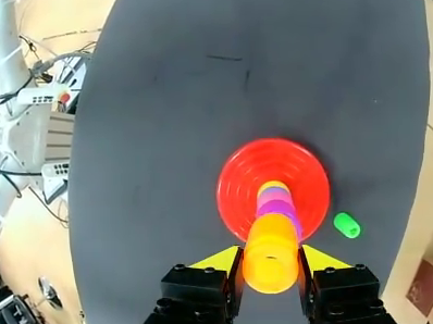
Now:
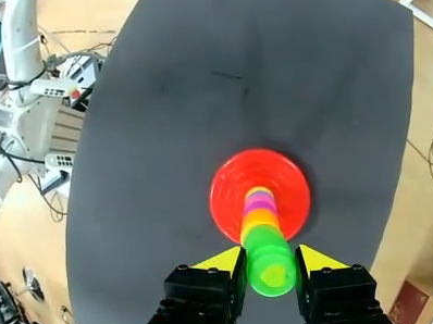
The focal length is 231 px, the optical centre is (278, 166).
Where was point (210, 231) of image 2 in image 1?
[220, 230]
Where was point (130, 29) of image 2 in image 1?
[115, 23]
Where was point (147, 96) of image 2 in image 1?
[139, 90]
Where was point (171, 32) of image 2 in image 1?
[159, 18]
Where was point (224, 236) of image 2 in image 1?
[234, 236]
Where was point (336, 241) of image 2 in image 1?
[359, 232]
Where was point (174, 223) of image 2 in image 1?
[182, 226]
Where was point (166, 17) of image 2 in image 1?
[154, 4]
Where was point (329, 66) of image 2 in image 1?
[338, 41]
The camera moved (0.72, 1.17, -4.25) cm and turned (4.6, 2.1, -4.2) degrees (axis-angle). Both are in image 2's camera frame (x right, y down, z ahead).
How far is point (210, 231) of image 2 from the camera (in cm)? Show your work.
Match in image 1: (220, 230)
Lens distortion: too large to triangulate
Depth by eye ~ 39.4 cm
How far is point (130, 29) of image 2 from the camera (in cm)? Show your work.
Match in image 1: (115, 23)
Lens distortion: too large to triangulate
Depth by eye ~ 37.8 cm
